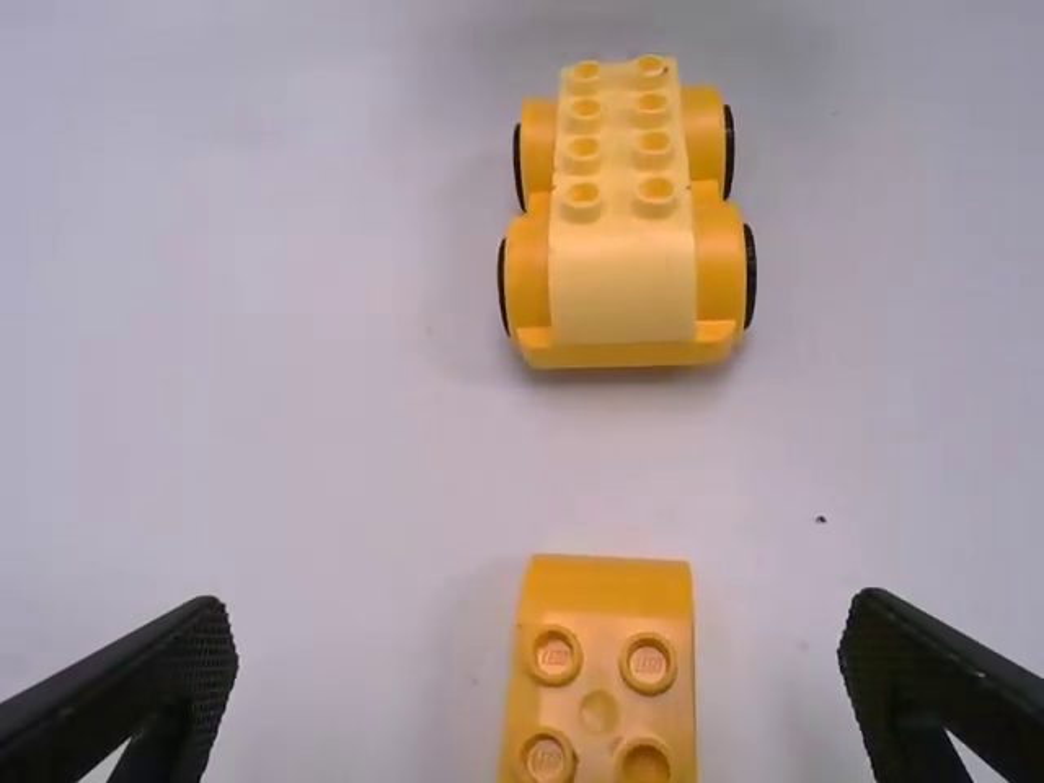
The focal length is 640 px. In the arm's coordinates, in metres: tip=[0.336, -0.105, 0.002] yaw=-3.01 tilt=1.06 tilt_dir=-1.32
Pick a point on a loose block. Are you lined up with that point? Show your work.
Loose block: at (599, 654)
Spot straight below the gripper: (557, 650)
Offset right in the image ≈ 0.007 m
Offset up in the image ≈ -0.001 m
Image right, in the arm's axes = (cos(yaw), sin(yaw)) = (cos(-3.01), sin(-3.01)) = (-0.991, -0.131)
Image up, in the arm's axes = (-sin(yaw), cos(yaw)) = (0.131, -0.991)
Move = offset right × image right + offset up × image up = 0.007 × (-0.991, -0.131) + (-0.001) × (0.131, -0.991) = (-0.007, 0.000) m
New position = tip + move = (0.336, -0.105) + (-0.007, 0.000) = (0.329, -0.105) m
Distance to move = √((-0.007)² + 0.000²) = 0.007 m
Lined up (within 0.02 m)? 0.007 < 0.02, so yes
